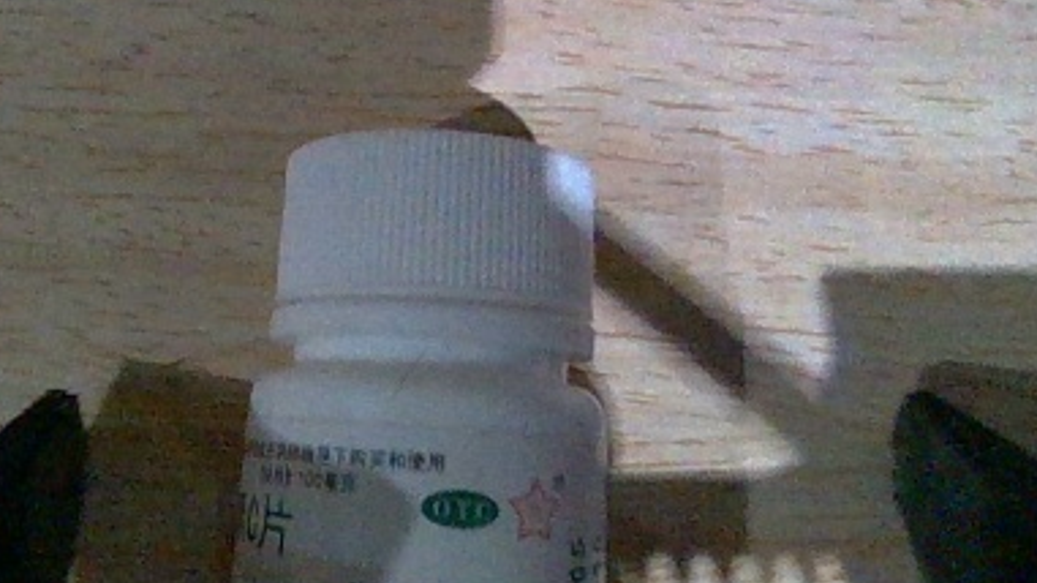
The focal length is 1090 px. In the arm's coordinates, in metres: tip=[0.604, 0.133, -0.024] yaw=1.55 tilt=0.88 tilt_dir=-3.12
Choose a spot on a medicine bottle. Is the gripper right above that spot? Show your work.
Medicine bottle: at (423, 478)
Spot straight below the gripper: (480, 433)
Gap right in the image ≈ -0.005 m
Gap up in the image ≈ -0.007 m
Image right, in the arm's axes = (cos(yaw), sin(yaw)) = (cos(1.55), sin(1.55)) = (0.021, 1.000)
Image up, in the arm's axes = (-sin(yaw), cos(yaw)) = (-1.000, 0.021)
Move = gap right × image right + gap up × image up = -0.005 × (0.021, 1.000) + (-0.007) × (-1.000, 0.021) = (0.007, -0.005) m
New position = tip + move = (0.604, 0.133) + (0.007, -0.005) = (0.611, 0.128) m
Length of the move = √(0.007² + (-0.005)²) = 0.009 m
Lined up (within 0.02 m)? 0.009 < 0.02, so yes
